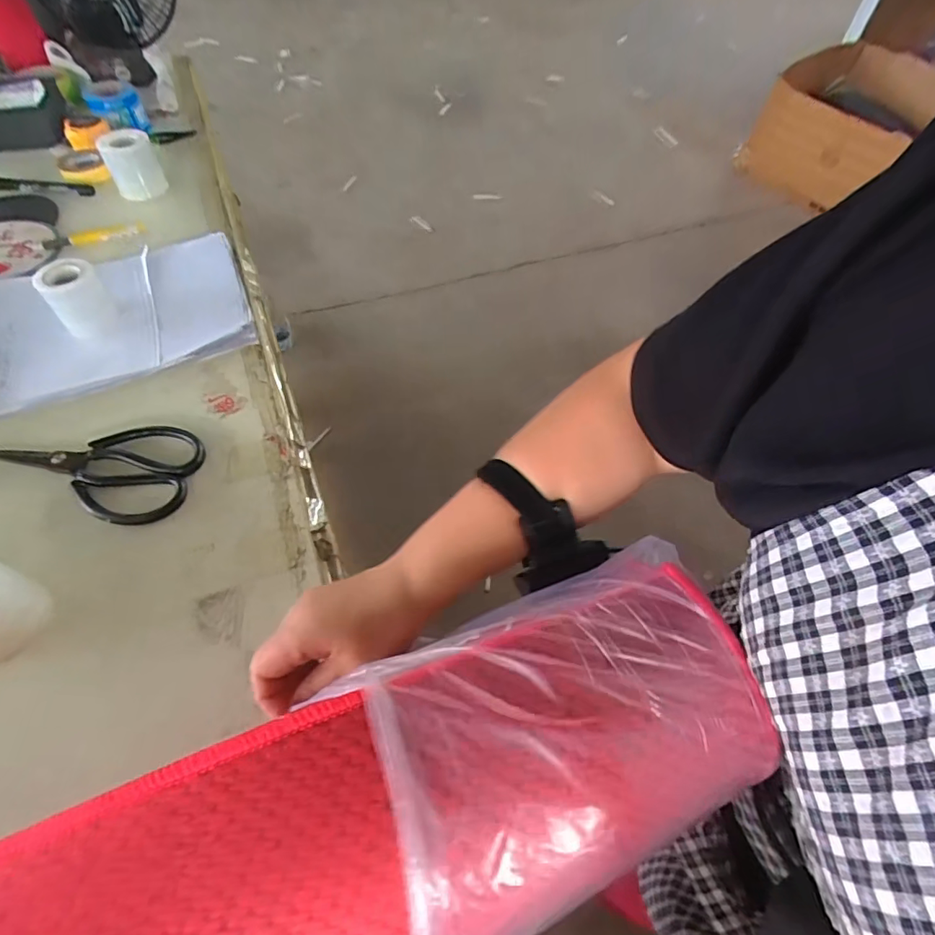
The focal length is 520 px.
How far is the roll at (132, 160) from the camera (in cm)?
74.2
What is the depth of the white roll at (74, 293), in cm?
57.0
